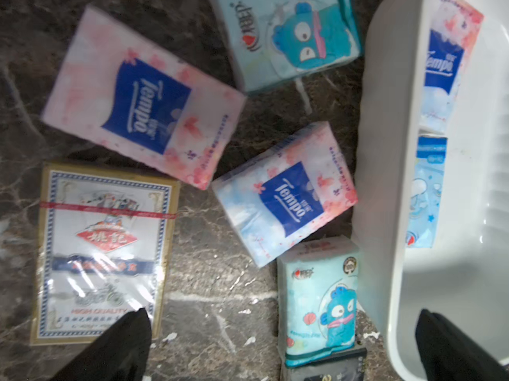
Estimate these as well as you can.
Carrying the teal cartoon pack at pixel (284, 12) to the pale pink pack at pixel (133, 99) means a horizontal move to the left in the frame.
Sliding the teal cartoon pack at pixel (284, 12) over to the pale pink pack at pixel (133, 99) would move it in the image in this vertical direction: down.
